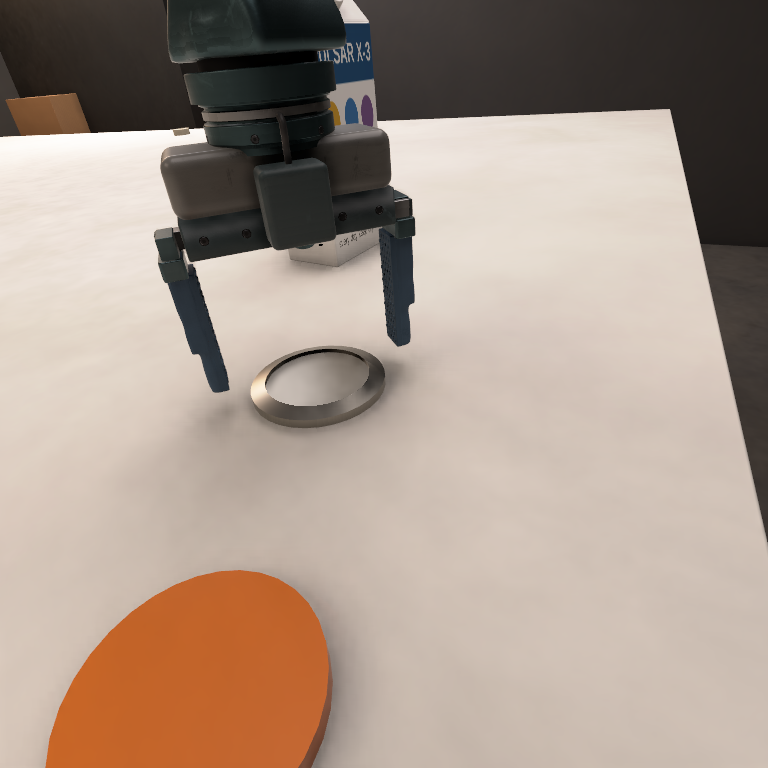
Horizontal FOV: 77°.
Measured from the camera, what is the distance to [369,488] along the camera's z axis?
0.808 ft

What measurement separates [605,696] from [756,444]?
1444 millimetres

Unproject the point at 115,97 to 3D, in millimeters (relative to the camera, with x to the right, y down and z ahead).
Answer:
(-1381, -1474, 2490)

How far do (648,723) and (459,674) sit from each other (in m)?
0.060

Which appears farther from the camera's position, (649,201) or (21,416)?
(649,201)

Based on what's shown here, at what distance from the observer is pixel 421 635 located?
0.596 ft

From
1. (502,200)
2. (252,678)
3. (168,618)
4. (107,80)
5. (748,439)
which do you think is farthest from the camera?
(107,80)

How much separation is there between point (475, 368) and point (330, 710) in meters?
0.222

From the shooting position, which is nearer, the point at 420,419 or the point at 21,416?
the point at 420,419

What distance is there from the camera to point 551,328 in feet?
1.212

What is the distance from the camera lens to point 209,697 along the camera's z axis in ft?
0.525

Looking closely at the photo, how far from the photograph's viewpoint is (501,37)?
238.3 cm

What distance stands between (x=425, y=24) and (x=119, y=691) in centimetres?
304.6

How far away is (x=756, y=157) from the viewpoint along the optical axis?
223.0 cm

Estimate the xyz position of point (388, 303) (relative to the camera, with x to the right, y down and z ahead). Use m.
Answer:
(0.003, -0.053, 0.320)

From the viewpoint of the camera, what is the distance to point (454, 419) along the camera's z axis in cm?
28.7

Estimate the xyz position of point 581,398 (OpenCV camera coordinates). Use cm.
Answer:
(12.0, 0.9, 29.4)

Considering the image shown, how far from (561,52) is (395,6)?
2.910ft

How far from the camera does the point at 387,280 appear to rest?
309 mm

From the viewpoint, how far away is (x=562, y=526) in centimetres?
21.8

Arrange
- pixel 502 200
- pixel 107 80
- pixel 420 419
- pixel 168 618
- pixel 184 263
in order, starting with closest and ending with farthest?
1. pixel 168 618
2. pixel 184 263
3. pixel 420 419
4. pixel 502 200
5. pixel 107 80

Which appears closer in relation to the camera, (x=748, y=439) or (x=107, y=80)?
(x=748, y=439)

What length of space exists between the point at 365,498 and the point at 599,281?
1.040 ft
